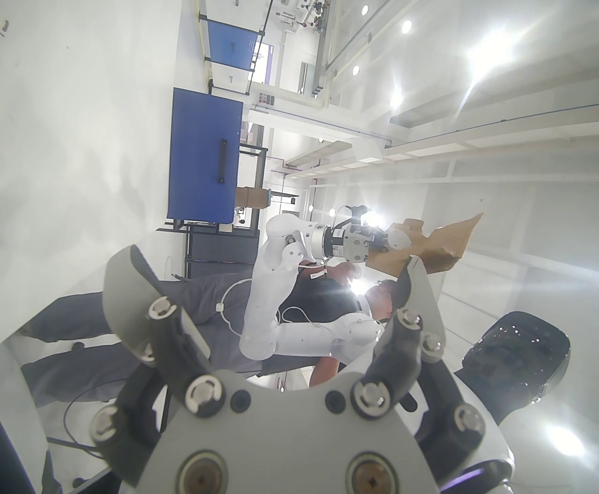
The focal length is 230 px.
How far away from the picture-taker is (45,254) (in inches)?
7.28

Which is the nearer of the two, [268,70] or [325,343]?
[325,343]

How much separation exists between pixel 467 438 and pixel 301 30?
8021 mm

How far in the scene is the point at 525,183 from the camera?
11.875 ft

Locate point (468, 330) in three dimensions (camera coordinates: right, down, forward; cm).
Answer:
(346.3, 162.7, 421.2)

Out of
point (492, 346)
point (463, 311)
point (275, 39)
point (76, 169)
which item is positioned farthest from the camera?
point (275, 39)

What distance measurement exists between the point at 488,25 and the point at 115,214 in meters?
5.697

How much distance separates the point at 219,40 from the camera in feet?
12.597

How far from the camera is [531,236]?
3.567 meters

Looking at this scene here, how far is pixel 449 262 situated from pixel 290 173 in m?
7.852

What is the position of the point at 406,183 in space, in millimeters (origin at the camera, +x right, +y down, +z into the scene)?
(2830, -1561, 5429)

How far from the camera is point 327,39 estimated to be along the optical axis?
535.5 centimetres

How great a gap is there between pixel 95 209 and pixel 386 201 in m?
6.344

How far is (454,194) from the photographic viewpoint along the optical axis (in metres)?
4.594

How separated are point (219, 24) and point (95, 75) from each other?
4.932 metres

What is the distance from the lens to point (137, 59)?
0.329 m

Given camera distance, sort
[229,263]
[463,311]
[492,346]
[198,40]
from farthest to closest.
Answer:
[463,311] > [198,40] > [229,263] > [492,346]

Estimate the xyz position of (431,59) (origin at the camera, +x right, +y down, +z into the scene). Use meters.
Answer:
(2.727, -3.639, 4.072)

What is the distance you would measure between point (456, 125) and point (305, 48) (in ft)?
14.292

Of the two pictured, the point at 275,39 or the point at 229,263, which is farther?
the point at 275,39

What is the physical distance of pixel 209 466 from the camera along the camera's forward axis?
4.7 centimetres

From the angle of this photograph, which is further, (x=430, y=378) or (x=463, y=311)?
(x=463, y=311)

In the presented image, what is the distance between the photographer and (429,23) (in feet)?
12.481
